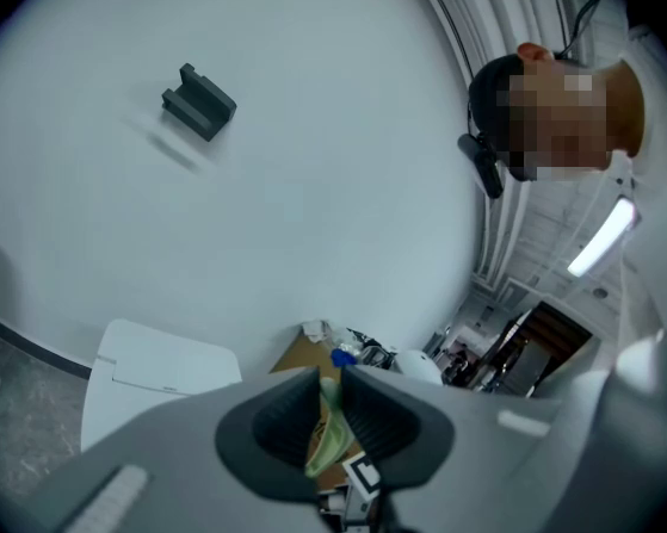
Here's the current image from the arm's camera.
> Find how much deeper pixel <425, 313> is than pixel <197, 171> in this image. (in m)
1.625 meters
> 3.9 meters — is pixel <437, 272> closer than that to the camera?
yes
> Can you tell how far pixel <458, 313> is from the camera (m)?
3.797 meters
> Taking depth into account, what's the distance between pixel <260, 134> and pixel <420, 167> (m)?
0.859 meters
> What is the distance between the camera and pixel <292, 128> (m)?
0.486 meters
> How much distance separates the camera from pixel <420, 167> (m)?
0.908 meters
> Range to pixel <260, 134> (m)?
0.443 meters
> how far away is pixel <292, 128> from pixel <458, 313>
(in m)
4.833 meters
